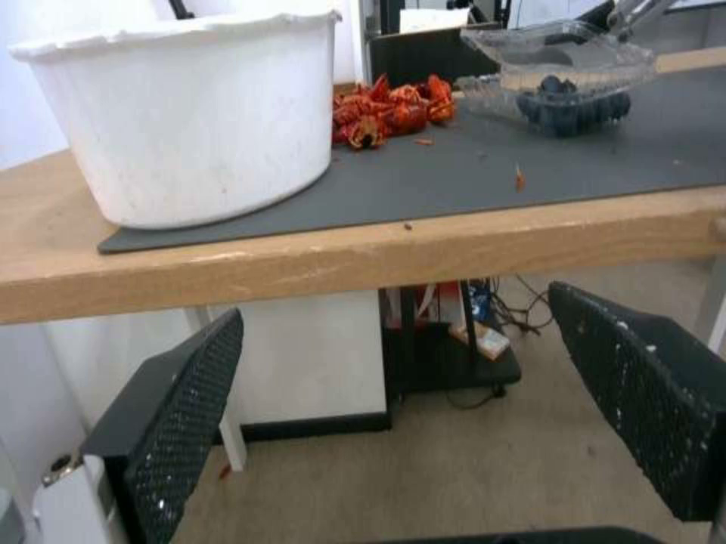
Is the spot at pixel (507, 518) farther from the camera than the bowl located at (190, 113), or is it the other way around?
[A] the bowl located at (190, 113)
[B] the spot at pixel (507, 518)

B

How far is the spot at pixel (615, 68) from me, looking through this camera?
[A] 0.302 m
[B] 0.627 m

A

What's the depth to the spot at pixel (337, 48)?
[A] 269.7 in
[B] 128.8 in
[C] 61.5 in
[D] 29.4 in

D

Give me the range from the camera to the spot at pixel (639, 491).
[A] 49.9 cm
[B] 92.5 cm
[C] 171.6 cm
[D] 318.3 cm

B

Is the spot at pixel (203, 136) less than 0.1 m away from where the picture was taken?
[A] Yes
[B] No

B

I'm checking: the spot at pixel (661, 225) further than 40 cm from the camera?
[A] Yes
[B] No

B

